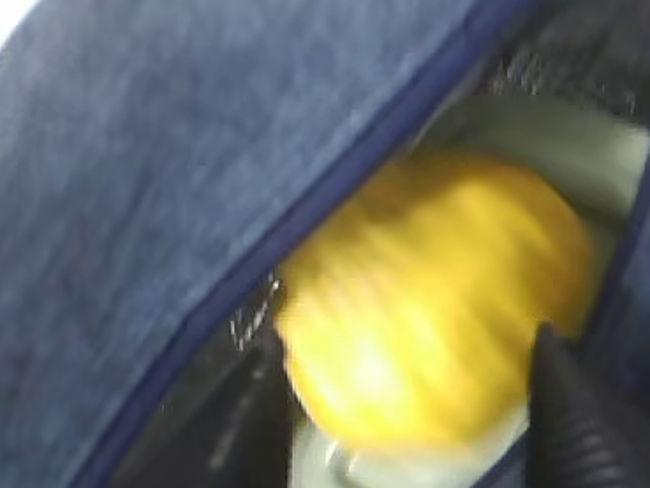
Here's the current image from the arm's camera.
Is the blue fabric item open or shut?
open
Checking: how far is the spot at (550, 469) from my camera right now, in cm? Roughly is fine.
10
Find the depth of the spot at (430, 295). In cm, please. Roughly is fine.
12
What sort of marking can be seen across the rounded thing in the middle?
blurry darker bands
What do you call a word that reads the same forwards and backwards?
a palindrome
Out of the spot at (182, 434) and the spot at (328, 272), which one is the farther away?
spot at (328, 272)
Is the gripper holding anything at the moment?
Its fingers are on either side of a rounded yellow object, but it isn't clear that they have a grip on it.
